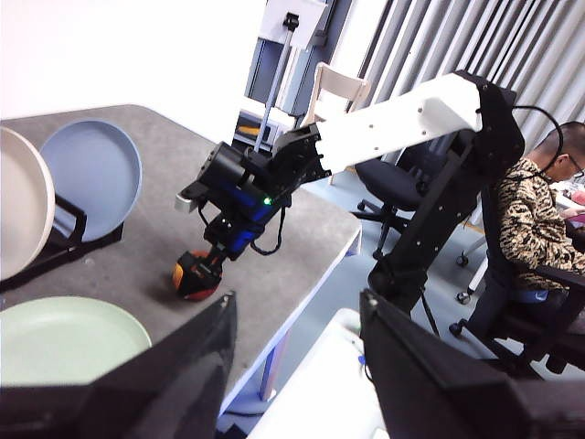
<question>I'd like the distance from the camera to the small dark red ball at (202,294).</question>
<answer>0.634 m.</answer>
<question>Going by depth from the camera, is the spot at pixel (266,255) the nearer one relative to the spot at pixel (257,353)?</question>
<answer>No.</answer>
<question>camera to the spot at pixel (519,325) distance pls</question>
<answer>1.607 m.</answer>
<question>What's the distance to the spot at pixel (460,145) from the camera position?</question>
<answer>0.575 m.</answer>
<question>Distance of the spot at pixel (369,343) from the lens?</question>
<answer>0.118 m.</answer>
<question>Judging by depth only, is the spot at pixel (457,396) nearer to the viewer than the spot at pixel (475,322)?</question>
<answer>Yes.</answer>
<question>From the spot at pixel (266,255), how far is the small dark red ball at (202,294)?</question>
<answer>0.198 m.</answer>
